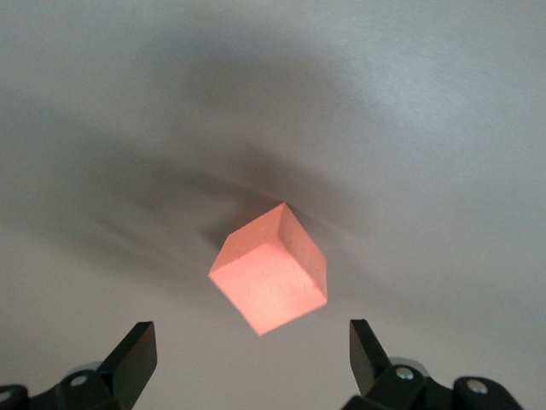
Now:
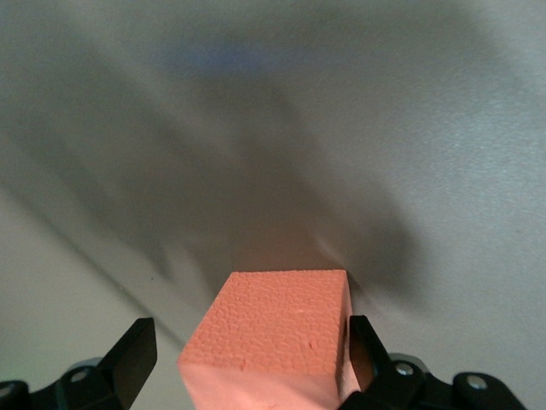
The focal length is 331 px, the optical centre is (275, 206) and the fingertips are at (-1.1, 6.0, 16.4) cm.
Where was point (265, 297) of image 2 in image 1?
[246, 236]
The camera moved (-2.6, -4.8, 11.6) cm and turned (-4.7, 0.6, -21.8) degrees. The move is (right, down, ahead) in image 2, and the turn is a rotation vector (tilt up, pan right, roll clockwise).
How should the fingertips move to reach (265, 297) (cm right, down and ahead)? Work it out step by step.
Same point in image 1: (246, 236)
Lens distortion: small
Corrected for the turn = (246, 236) rotated by (4.7, -0.6, 21.8) degrees = (239, 196)
Shift in y = 196 − 297 = -101 px
Pixels from centre = 196 − 206 = -10 px
Depth = (focal length × move down − pixels from centre × move ahead) / shift = (331 × (-4.8) − (-10) × 11.6) / (-101) = (-1588.8 − (-116)) / (-101) = -1472.8 / (-101) = 14.6 cm
Right of the camera = (x − centre x) × depth / focal length = (265 − 275) × 14.6 / 331 = -0.4 cm
Down from the camera = (y − centre y) × depth / focal length = (297 − 206) × 14.6 / 331 = 4.0 cm
Offset = (right, down, depth) − fingertips = (-0.4, 4.0, 14.6) − (-1.1, 6.0, 16.4) = (0.7, -2.0, -1.8) cm
Between the fingers? no
